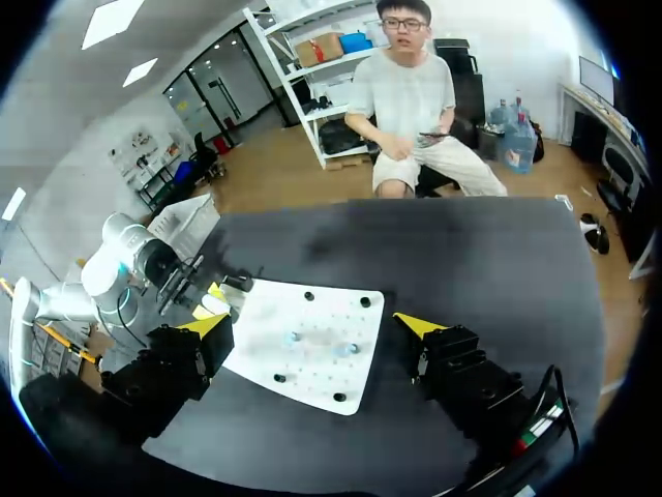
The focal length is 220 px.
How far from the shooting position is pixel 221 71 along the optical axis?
3038 millimetres

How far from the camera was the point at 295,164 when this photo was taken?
7.988 feet

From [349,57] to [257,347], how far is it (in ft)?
5.699

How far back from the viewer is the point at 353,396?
0.638ft

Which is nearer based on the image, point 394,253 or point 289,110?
point 394,253

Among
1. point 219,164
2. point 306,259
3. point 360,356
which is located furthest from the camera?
point 219,164

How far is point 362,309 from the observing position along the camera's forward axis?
0.264 metres

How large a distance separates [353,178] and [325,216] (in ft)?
4.941

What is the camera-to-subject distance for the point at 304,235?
406 millimetres

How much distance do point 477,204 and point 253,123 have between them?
15.158 ft

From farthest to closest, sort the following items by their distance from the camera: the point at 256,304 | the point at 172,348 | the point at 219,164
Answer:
the point at 219,164, the point at 256,304, the point at 172,348

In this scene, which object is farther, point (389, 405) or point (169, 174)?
point (169, 174)

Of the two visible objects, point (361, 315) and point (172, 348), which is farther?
point (361, 315)

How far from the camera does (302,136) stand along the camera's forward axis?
3.036 meters

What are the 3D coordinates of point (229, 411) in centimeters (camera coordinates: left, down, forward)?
(12.8, 24.3, 22.2)

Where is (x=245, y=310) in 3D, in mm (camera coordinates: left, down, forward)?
(119, 111, 330)

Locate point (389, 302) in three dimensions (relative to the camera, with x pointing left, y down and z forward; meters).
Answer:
(-0.089, 0.078, 0.261)

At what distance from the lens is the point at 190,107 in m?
3.674

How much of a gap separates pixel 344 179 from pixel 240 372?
5.851ft

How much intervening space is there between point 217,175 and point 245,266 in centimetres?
353.1

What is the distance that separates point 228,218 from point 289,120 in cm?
372.7

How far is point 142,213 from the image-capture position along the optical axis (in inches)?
124.77

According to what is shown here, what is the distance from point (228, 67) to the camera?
2962 millimetres
